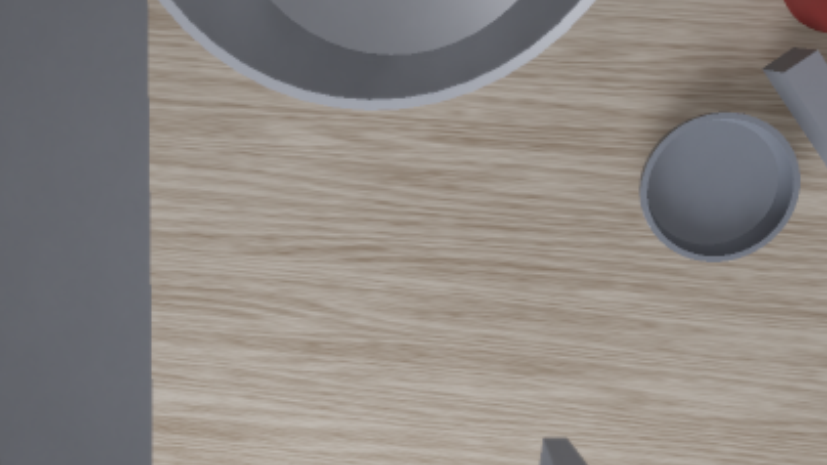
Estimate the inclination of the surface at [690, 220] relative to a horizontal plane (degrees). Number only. 0
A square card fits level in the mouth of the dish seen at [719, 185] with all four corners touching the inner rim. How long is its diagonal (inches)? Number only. 1.9
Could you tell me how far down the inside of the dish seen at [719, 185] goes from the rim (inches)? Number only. 0.3
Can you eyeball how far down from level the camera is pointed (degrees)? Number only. 75
